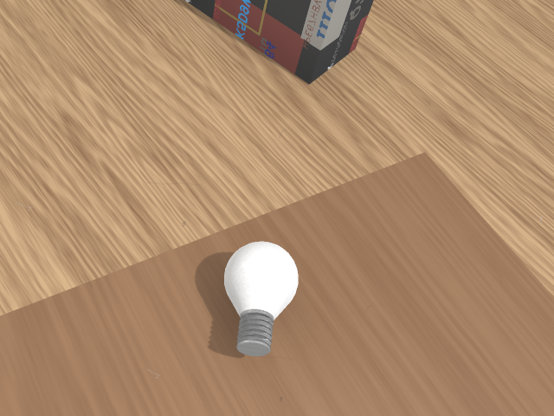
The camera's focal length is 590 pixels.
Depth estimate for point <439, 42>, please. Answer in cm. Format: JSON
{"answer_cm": 41.0}
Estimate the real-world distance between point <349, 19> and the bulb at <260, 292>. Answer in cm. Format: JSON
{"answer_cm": 18.6}
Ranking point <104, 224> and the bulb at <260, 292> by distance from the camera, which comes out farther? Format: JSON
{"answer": "point <104, 224>"}
